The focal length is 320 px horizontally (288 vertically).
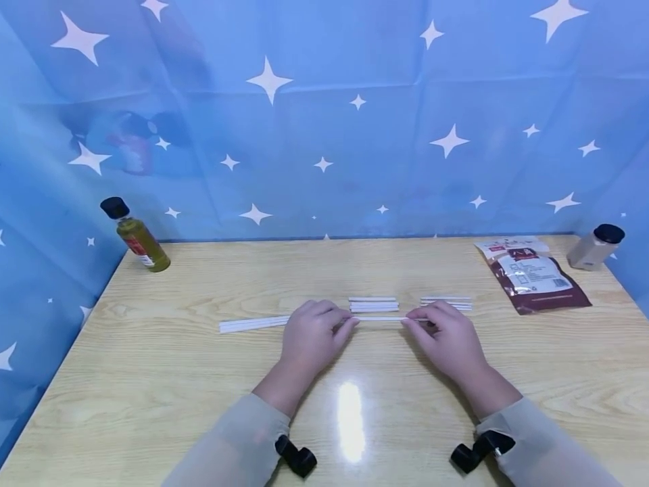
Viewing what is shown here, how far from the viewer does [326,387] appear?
484 mm

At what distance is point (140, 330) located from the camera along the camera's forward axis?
1.865ft

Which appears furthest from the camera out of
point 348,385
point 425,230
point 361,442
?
point 425,230

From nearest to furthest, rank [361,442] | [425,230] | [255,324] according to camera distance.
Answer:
[361,442]
[255,324]
[425,230]

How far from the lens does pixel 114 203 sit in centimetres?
53.0

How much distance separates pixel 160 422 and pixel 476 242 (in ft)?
2.166

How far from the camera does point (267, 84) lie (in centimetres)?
44.3

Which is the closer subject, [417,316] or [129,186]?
[417,316]

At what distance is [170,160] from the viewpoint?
1.840ft

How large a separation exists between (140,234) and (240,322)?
254mm

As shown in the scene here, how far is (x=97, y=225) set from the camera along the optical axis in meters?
0.618

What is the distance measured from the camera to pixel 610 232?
55.6cm

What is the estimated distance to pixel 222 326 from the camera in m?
0.562

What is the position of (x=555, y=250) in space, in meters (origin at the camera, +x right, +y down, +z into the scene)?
(0.489, 0.016, 0.661)

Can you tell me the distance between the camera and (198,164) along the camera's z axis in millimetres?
562

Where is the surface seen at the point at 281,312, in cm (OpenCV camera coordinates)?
(-7.8, 13.8, 58.0)

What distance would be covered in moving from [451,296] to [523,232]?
0.883 feet

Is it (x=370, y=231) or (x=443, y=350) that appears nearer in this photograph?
(x=443, y=350)

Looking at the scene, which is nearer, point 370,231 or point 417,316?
point 417,316

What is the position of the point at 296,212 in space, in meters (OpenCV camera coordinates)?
(-0.055, -0.069, 0.638)

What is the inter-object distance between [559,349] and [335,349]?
14.35 inches

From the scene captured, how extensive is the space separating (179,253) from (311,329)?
0.386 m

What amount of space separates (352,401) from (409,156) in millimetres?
443
